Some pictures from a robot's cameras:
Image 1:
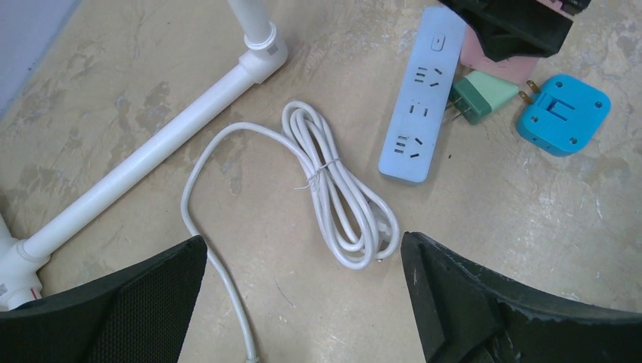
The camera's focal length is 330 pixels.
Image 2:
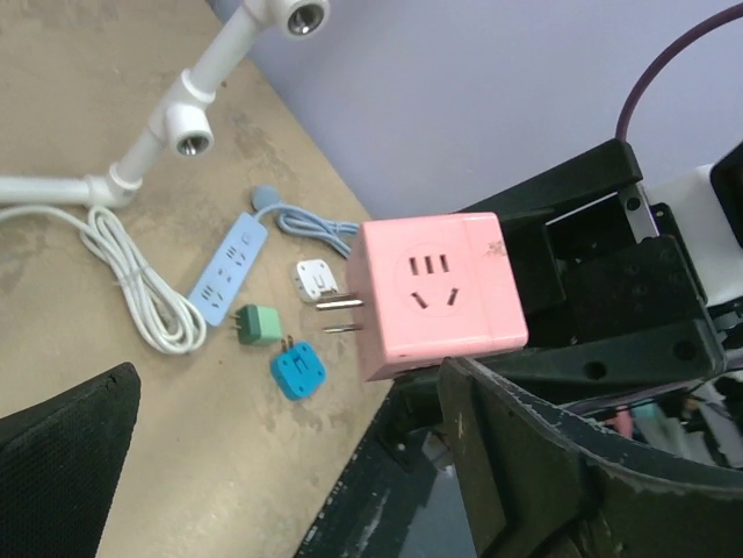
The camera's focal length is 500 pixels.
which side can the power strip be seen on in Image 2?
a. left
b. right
a. left

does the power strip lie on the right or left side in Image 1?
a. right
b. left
a. right

